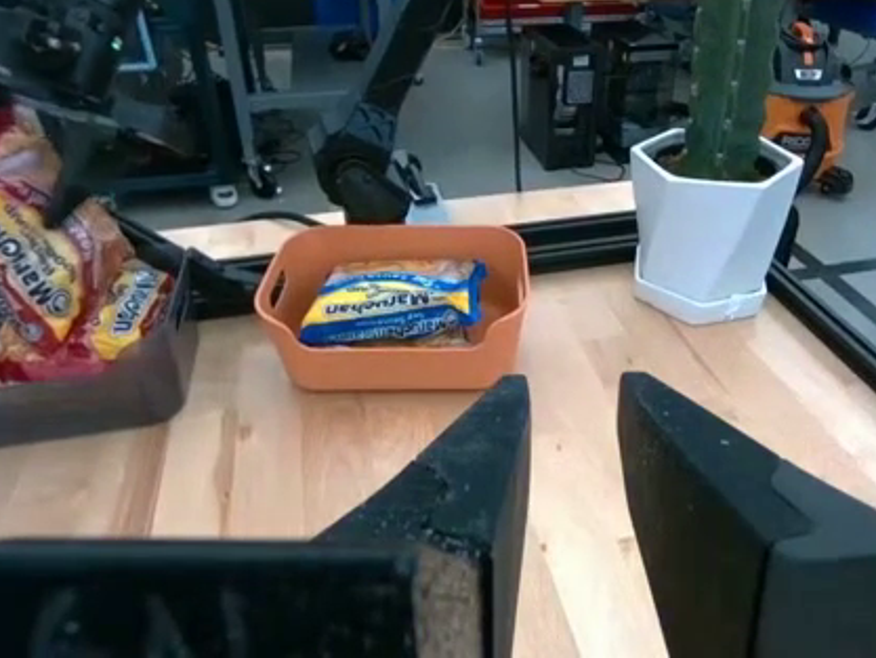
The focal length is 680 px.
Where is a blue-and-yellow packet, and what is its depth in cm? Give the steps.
Position in the image: (406, 301)
Edge pixels: (313, 304), (479, 300)
Size in the image = √((479 - 313)² + (304 - 300)²) = 166 px
Physical size ≈ 12.5 cm
Depth = focal length · physical size / size in the image = 680 · 12.5 / 166 = 51.2 cm
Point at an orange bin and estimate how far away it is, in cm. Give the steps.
Position in the image: (467, 366)
Edge pixels: (255, 307), (524, 307)
Size in the image = 524 - 255 = 269 px
Physical size ≈ 21.5 cm
Depth = focal length · physical size / size in the image = 680 · 21.5 / 269 = 54.3 cm
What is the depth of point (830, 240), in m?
2.427
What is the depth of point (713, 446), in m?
0.077
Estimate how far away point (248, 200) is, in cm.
263.2
